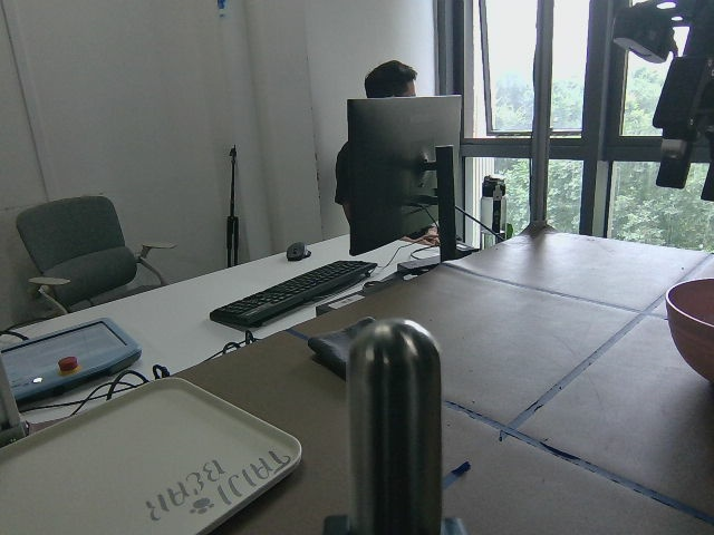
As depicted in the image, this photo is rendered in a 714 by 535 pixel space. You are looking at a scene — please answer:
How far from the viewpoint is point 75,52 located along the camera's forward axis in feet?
7.367

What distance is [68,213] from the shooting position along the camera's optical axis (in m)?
2.207

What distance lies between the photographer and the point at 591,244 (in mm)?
1189

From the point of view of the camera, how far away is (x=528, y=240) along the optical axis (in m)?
1.256

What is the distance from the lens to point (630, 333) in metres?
0.743

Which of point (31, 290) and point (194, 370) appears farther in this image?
point (31, 290)

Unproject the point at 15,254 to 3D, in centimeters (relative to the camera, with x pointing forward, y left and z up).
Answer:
(222.8, 147.5, 6.8)

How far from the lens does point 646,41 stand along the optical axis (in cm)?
49.5

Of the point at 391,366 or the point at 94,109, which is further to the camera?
the point at 94,109

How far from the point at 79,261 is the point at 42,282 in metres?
0.245

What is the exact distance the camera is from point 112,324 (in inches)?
42.48

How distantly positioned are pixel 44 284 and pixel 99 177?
2.049 ft

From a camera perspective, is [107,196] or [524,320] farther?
[107,196]

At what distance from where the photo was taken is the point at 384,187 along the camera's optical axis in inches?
44.25

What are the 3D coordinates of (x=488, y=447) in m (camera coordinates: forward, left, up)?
(0.521, -0.131, -0.178)

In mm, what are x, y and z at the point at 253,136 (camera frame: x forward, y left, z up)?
(2590, 517, 669)

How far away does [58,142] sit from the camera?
7.424 feet

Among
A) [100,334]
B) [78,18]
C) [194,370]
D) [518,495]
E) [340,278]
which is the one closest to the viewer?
[518,495]

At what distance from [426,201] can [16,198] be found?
1.861 m

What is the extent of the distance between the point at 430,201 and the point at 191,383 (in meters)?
0.824

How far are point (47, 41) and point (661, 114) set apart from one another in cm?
247.6

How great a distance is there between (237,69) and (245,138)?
0.321 meters

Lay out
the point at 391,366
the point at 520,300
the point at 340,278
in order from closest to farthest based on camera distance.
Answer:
the point at 391,366 → the point at 520,300 → the point at 340,278
